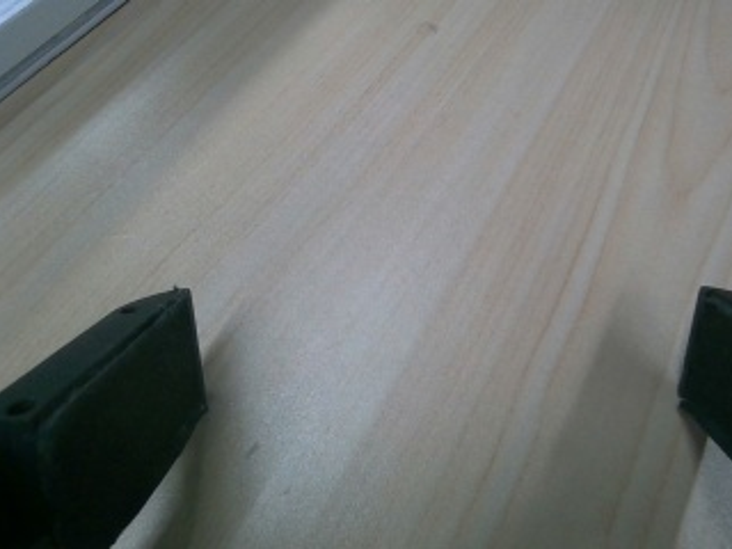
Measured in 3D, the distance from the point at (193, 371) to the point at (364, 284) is 4 centimetres.
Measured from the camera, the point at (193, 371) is 8 centimetres away.
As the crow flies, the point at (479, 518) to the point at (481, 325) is 4 centimetres.
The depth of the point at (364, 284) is 11 centimetres.
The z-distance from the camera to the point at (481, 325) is 10 centimetres.
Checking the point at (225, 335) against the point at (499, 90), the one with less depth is the point at (225, 335).
